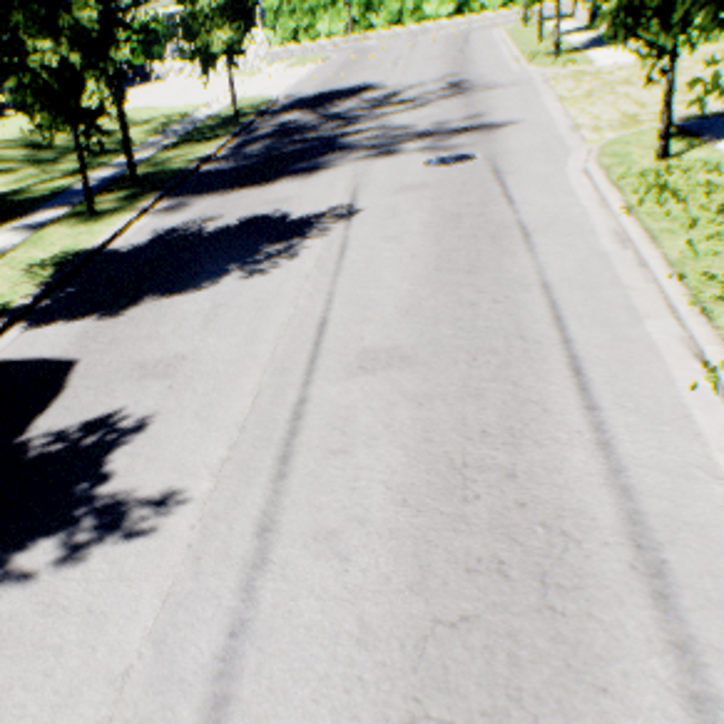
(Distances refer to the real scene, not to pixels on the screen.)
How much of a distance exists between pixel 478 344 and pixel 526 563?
3.85 m

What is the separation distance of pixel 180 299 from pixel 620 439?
6.77m

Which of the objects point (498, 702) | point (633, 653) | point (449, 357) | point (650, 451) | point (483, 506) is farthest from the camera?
point (449, 357)

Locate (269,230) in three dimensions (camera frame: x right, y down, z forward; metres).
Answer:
(-1.76, -2.35, 14.76)

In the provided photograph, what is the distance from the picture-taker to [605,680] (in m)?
4.81

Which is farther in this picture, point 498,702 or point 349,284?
point 349,284

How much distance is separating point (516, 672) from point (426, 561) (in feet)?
3.84

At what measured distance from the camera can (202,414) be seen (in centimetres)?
825

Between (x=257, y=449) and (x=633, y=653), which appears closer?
(x=633, y=653)

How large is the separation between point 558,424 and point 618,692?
315 cm

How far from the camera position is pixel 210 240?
14617 millimetres

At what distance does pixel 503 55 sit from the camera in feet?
115

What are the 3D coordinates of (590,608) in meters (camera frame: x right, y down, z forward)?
(1.43, 1.61, 5.37)

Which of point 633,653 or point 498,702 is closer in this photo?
point 498,702

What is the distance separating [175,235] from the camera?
15.3 meters

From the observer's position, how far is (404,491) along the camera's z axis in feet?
22.0

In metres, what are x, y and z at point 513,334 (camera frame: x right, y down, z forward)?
(1.60, -0.25, 9.49)

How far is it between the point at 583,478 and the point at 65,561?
4.22 metres

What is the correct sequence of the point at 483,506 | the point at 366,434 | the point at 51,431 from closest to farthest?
1. the point at 483,506
2. the point at 366,434
3. the point at 51,431

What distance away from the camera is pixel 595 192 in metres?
14.6

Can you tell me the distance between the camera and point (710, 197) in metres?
13.2

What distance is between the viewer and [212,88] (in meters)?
39.8

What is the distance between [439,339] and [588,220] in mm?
4810
